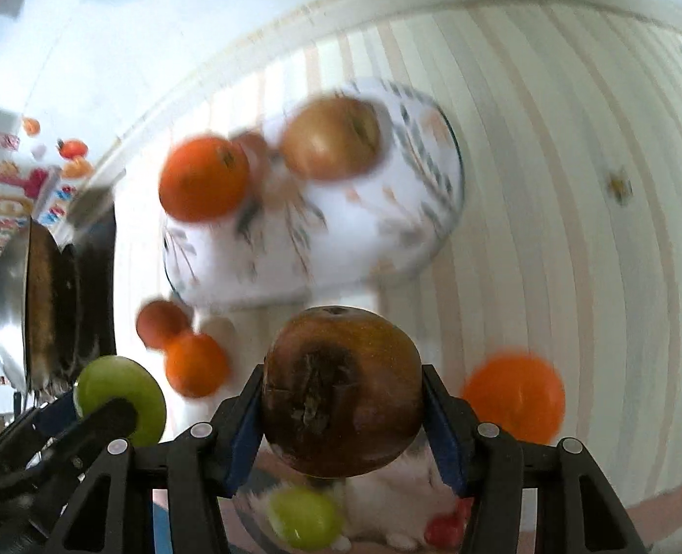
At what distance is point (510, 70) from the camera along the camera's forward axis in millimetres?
173

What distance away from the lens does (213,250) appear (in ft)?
0.858

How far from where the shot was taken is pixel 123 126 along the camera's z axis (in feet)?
1.035

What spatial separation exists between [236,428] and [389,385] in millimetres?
43

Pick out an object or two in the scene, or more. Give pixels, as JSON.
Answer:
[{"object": "dark pan", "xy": [47, 304]}]

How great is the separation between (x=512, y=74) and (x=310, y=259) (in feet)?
0.733

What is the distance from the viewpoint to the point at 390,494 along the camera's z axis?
7.15 inches

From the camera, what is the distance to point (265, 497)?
226mm

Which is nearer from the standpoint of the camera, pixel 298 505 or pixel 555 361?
pixel 555 361

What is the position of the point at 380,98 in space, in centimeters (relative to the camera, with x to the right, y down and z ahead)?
(2.9, -13.5, 19.8)

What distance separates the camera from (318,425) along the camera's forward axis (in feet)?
0.245

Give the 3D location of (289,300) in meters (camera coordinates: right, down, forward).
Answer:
(-0.040, 0.018, 0.232)

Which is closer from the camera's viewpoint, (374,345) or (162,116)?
(374,345)

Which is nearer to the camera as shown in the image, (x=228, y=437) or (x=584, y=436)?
(x=228, y=437)

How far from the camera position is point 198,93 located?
29.8cm

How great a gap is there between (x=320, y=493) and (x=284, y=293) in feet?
0.554

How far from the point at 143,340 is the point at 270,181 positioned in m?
0.191

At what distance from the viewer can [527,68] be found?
167mm
